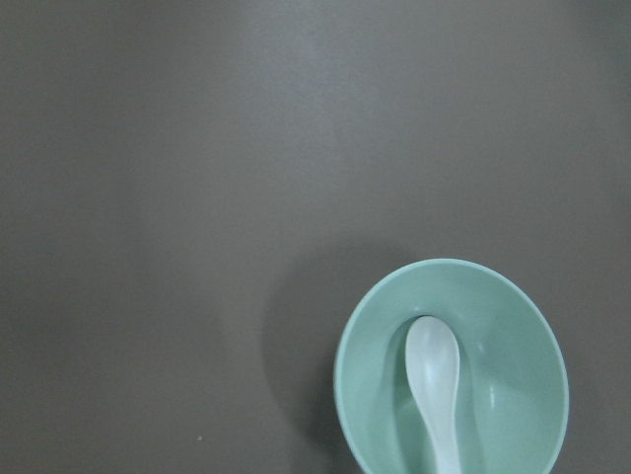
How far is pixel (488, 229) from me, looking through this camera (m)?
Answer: The picture puts pixel (488, 229) at a depth of 0.331 meters.
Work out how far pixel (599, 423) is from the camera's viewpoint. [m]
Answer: The depth of pixel (599, 423) is 0.313 meters.
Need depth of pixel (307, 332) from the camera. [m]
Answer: Along the camera's viewing axis, pixel (307, 332) is 0.286 meters out.
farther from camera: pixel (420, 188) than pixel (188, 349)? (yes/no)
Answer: Yes.
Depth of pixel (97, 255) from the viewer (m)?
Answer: The distance between the camera and pixel (97, 255) comes out to 0.272 meters.
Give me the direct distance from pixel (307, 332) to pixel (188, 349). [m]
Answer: The segment joining pixel (307, 332) and pixel (188, 349) has a length of 0.071 meters.
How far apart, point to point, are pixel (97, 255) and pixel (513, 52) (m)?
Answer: The straight-line distance between pixel (97, 255) and pixel (513, 52) is 0.351 meters.
